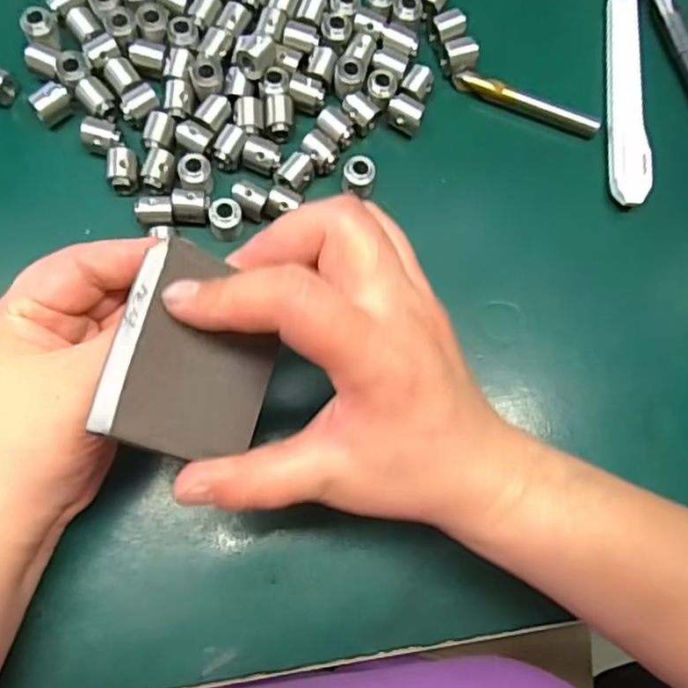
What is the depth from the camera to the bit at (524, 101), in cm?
34.3
